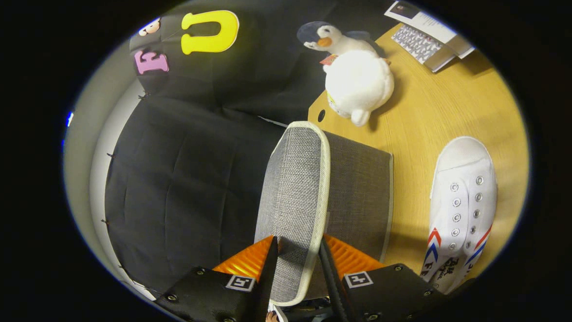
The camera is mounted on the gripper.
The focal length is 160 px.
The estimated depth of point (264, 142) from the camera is 1.068 metres.
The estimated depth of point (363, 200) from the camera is 0.177 metres.
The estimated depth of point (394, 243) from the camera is 0.172 metres.
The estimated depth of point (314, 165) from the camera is 0.141 metres.
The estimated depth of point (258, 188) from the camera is 0.975 metres.
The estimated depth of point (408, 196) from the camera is 0.181 metres.
